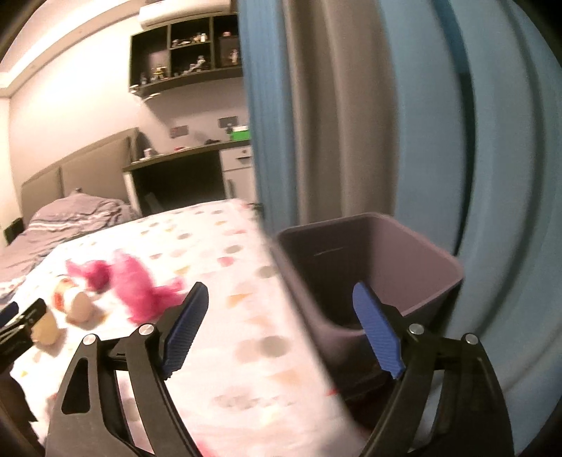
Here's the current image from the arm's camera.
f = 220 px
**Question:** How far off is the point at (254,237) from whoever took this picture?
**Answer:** ~44.2 centimetres.

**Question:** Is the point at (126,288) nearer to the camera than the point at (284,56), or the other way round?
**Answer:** The point at (126,288).

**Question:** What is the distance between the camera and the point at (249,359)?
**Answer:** ~19.5 centimetres.

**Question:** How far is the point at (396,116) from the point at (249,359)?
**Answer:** ~42.1 centimetres.

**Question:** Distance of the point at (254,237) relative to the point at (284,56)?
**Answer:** ~47.9 centimetres.

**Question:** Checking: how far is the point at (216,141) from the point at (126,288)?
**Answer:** ~184.8 centimetres.

